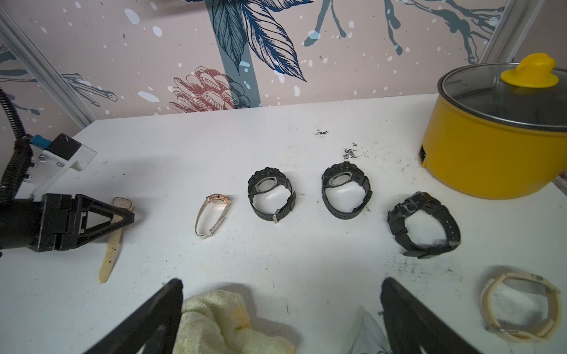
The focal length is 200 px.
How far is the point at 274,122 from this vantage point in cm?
51.8

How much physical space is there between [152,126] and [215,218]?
42.9 cm

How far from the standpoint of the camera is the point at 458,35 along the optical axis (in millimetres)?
452

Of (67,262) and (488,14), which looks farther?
(488,14)

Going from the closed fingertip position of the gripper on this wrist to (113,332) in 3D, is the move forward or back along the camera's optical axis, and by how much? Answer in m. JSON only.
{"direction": "back", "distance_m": 0.031}

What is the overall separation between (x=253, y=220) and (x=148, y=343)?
9.63 inches

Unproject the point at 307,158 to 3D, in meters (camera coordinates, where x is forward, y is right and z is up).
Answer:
(0.407, 0.053, 0.032)

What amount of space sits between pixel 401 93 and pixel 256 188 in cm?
49.0

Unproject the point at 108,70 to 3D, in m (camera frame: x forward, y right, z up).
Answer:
(0.599, -0.523, 0.294)

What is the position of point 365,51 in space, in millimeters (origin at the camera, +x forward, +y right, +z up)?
(498, 209, 289)

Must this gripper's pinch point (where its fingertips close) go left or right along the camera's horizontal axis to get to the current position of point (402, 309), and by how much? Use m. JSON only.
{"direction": "right", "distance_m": 0.047}

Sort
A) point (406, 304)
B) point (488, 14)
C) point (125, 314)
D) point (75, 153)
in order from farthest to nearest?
point (488, 14) → point (75, 153) → point (125, 314) → point (406, 304)

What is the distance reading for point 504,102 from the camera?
0.232 meters

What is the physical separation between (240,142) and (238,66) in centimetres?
22.5

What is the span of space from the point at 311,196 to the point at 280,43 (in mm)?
391

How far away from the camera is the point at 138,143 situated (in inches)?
21.28

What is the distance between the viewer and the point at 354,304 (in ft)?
0.740

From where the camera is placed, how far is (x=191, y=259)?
11.43 inches

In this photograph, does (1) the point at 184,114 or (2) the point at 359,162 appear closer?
(2) the point at 359,162

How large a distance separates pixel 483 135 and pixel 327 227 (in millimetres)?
217

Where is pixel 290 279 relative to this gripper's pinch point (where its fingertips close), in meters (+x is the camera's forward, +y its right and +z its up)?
(0.158, 0.010, -0.074)

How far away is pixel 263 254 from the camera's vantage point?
28.1cm

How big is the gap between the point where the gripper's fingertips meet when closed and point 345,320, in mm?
171

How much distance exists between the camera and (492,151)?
241mm

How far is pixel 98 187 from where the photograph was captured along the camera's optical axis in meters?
0.436

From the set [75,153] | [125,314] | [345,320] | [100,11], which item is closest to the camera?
[345,320]

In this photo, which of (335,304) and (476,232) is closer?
(335,304)
